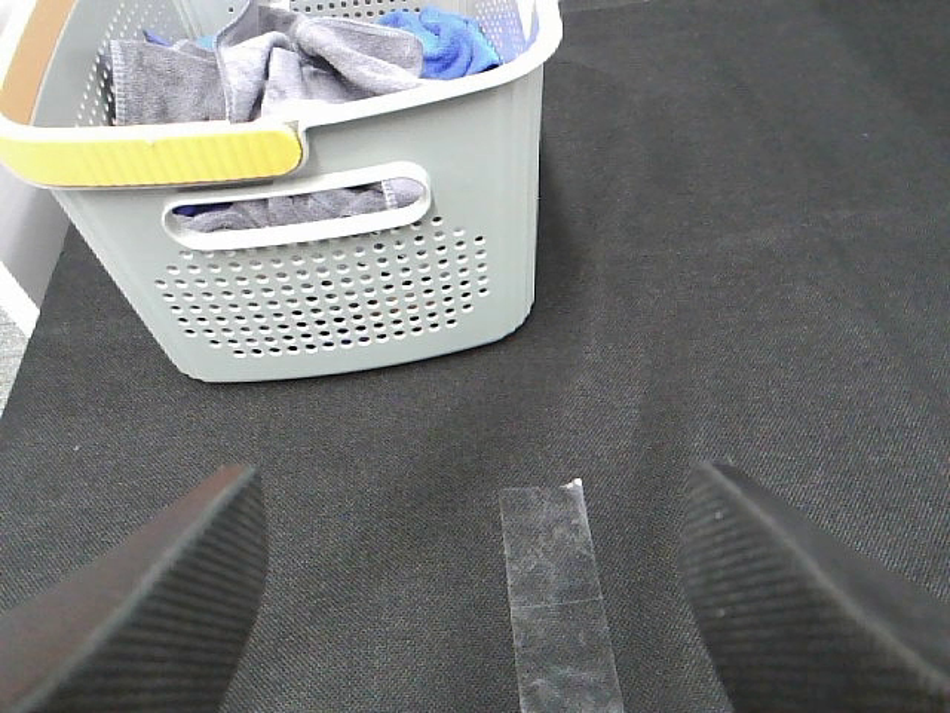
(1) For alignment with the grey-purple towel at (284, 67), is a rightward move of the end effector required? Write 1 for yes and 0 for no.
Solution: 0
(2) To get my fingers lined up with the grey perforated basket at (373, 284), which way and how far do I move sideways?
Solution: I need to move sideways to line up with the grey perforated basket at (373, 284), and the move is 0.048 metres to the left.
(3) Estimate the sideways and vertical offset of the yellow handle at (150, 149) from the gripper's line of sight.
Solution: For a straight-on approach to the yellow handle at (150, 149), shift the end effector 0.127 metres to the left and 0.032 metres up.
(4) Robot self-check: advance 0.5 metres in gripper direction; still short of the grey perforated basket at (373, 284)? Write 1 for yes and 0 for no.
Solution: 0
